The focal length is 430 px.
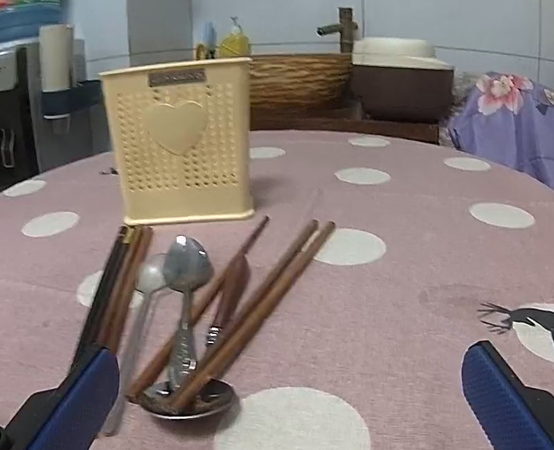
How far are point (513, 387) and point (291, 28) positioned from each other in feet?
4.667

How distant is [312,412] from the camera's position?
19.7 cm

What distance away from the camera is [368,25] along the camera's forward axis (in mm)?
1260

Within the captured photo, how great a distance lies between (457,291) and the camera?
289 millimetres

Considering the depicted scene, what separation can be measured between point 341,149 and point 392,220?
0.988 ft

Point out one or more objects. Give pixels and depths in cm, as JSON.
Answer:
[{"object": "raised heart", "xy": [184, 144], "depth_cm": 39.5}]

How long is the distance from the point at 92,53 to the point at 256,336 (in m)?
1.140

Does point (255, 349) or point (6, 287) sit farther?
point (6, 287)

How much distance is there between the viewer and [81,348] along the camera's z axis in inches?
9.50

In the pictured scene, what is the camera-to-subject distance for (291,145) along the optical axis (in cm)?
71.0

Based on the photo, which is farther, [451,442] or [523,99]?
[523,99]

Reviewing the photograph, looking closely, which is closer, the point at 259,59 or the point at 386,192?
the point at 386,192

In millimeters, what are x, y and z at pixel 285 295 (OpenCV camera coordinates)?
(6, 50, 300)

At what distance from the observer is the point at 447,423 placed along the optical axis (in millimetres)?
180

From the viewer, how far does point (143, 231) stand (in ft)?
1.314

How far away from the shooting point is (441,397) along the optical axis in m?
0.197

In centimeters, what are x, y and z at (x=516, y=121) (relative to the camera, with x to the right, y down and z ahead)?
(51.4, -22.4, 80.0)

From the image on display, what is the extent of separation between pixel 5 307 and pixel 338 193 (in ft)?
1.200
